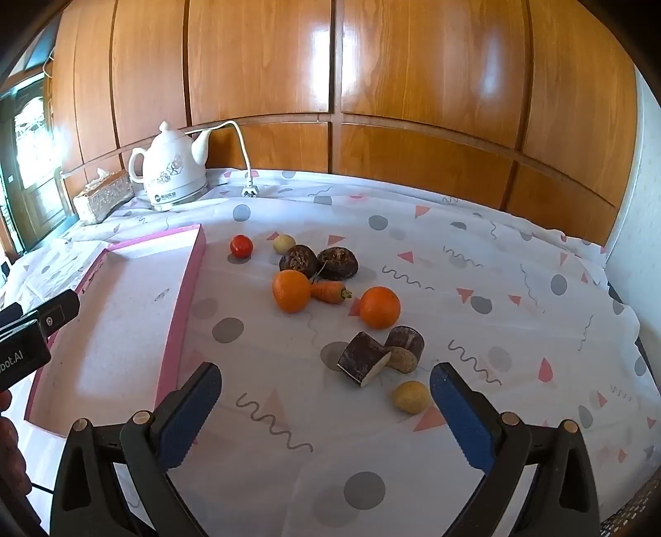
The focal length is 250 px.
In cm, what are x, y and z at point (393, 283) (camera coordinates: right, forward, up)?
(8.0, 28.8, 0.5)

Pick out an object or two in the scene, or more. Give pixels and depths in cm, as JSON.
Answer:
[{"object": "small carrot", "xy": [331, 291], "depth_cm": 24.8}, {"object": "red tomato", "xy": [241, 246], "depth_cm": 29.8}, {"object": "white ceramic kettle", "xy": [174, 169], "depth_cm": 41.4}, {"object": "shallow pink-rimmed tray", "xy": [194, 264], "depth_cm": 26.9}]

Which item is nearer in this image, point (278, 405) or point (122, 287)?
point (278, 405)

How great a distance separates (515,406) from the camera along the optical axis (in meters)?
0.162

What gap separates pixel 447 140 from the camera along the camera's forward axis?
38.9cm

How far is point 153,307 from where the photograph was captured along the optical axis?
236 mm

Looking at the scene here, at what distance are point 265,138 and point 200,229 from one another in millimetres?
308

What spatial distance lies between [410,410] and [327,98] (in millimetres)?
520

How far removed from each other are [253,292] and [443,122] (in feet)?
1.472

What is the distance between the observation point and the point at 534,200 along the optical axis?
15.23 inches

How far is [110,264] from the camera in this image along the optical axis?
29.8cm

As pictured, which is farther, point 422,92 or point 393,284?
point 422,92

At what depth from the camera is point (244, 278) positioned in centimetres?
28.0

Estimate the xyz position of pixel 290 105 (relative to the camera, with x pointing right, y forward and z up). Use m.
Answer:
(-0.070, 0.422, 0.374)

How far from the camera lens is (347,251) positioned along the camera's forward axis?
29.0 cm

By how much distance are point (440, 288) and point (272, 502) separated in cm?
27.4

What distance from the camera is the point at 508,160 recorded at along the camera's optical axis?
0.364 metres

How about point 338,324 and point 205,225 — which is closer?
point 338,324
